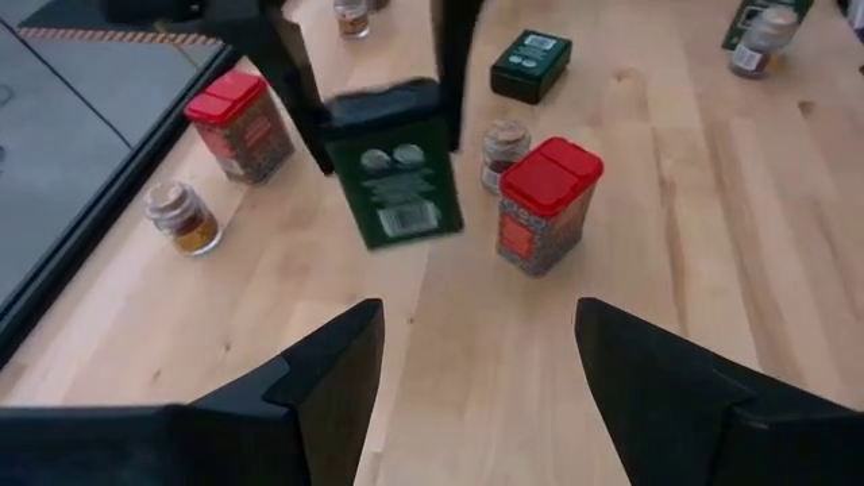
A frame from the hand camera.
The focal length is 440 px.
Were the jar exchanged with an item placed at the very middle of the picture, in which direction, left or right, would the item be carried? Left.
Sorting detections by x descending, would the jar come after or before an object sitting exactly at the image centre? After.
